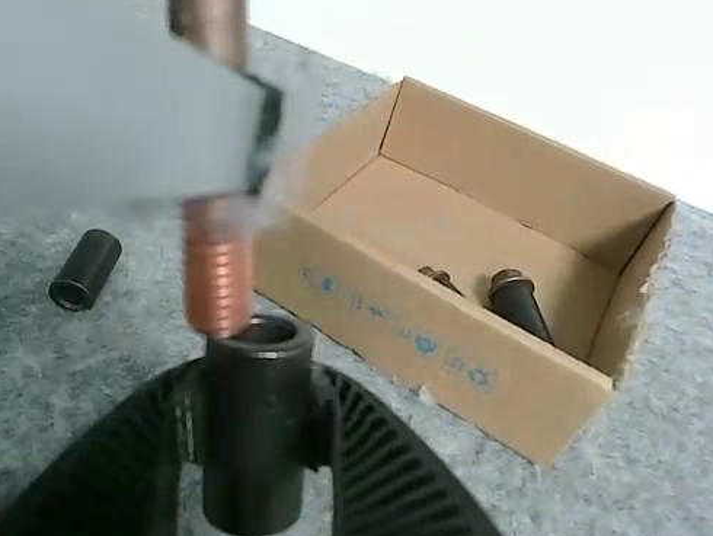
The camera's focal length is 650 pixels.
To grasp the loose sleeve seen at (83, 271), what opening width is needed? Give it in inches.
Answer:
0.7 in
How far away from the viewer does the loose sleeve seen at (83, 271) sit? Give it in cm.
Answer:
25.6 cm
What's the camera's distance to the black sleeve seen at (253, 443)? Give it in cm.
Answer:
11.0 cm
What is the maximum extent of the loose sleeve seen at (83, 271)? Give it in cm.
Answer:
3.7 cm
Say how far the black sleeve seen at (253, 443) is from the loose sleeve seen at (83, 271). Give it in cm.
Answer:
16.6 cm
